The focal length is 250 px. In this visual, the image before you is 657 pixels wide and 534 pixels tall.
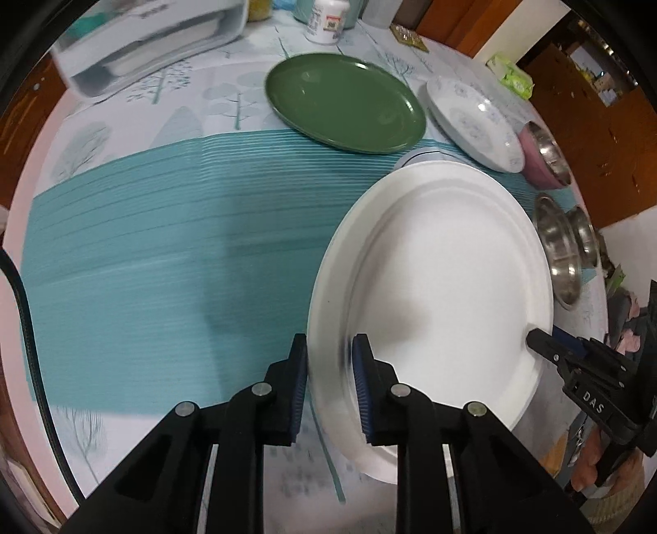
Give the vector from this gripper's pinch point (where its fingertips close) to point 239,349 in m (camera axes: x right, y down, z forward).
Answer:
(-0.059, 0.013, 0.029)

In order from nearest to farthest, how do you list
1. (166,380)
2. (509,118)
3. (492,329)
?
1. (166,380)
2. (492,329)
3. (509,118)

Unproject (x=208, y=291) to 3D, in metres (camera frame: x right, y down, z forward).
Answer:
(-0.082, 0.009, 0.161)

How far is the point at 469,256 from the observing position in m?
0.161

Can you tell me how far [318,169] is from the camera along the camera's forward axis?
0.199 meters

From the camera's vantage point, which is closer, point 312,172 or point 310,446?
point 310,446

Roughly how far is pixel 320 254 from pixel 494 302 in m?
0.143

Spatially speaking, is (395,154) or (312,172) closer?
(312,172)

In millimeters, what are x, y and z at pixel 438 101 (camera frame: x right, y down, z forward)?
(158, -251, 267)

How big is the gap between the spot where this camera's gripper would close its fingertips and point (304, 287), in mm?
58

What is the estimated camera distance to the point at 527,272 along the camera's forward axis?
176 mm

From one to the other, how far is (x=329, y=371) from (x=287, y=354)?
2.42 inches

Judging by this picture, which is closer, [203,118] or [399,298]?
[399,298]

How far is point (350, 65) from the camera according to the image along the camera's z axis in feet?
0.732

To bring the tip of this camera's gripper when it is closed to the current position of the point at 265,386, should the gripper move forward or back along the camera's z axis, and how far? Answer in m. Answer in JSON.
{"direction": "back", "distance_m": 0.052}

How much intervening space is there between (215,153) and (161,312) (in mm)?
135

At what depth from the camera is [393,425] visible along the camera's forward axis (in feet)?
0.217

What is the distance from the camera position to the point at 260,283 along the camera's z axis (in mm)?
171

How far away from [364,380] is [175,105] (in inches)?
11.41

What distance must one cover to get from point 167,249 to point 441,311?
0.196 meters

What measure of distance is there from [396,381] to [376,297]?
0.193 ft

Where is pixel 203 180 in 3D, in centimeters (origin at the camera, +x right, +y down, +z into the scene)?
(-9.8, -7.9, 17.4)

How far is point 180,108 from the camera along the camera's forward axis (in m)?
0.180

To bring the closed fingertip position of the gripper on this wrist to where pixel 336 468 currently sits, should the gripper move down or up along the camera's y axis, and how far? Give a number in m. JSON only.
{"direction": "down", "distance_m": 0.112}

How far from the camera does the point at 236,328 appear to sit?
0.531ft

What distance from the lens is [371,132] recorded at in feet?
0.715

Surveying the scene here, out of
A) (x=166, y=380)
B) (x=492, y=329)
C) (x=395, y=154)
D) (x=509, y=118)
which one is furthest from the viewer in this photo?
(x=509, y=118)
